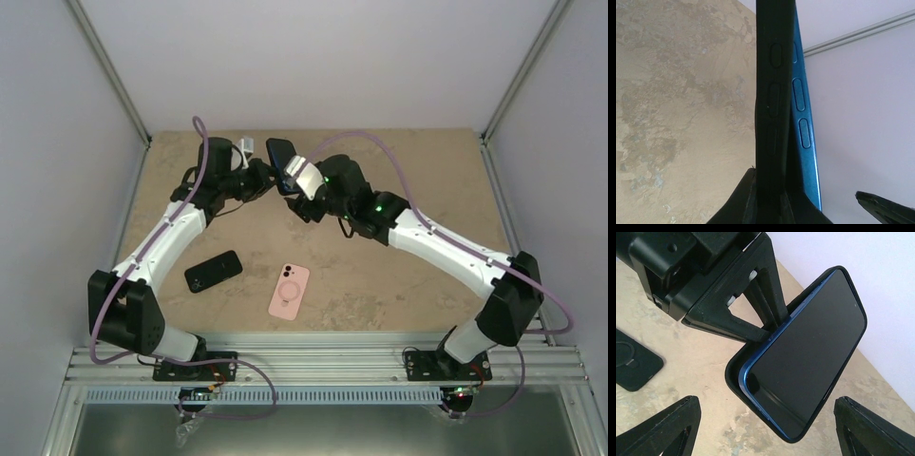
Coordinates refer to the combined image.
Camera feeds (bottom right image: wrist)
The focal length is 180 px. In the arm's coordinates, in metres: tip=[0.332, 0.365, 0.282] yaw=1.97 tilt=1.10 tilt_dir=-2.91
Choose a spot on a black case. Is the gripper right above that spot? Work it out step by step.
Black case: at (731, 372)
Where the gripper would land: (757, 415)
Offset right in the image: about -0.019 m
Offset up in the image: about 0.027 m
Image right, in the arm's axes = (cos(yaw), sin(yaw)) = (cos(1.97), sin(1.97)) = (-0.389, 0.921)
Image up, in the arm's axes = (-sin(yaw), cos(yaw)) = (-0.921, -0.389)
Move = offset right * image right + offset up * image up = -0.019 * (-0.389, 0.921) + 0.027 * (-0.921, -0.389) = (-0.017, -0.028) m
Target = tip + move = (0.332, 0.365) + (-0.017, -0.028) = (0.315, 0.337) m
Distance to move = sqrt((-0.017)^2 + (-0.028)^2) = 0.033 m
Lined up (within 0.02 m)? 0.033 >= 0.02, so no
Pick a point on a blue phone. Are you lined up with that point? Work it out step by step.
Blue phone: at (803, 353)
Where the gripper would land: (757, 415)
Offset right in the image: about 0.029 m
Offset up in the image: about 0.044 m
Image right, in the arm's axes = (cos(yaw), sin(yaw)) = (cos(1.97), sin(1.97)) = (-0.389, 0.921)
Image up, in the arm's axes = (-sin(yaw), cos(yaw)) = (-0.921, -0.389)
Move = offset right * image right + offset up * image up = 0.029 * (-0.389, 0.921) + 0.044 * (-0.921, -0.389) = (-0.052, 0.010) m
Target = tip + move = (0.332, 0.365) + (-0.052, 0.010) = (0.280, 0.375) m
Distance to move = sqrt((-0.052)^2 + 0.010^2) = 0.053 m
Lined up (within 0.02 m)? 0.053 >= 0.02, so no
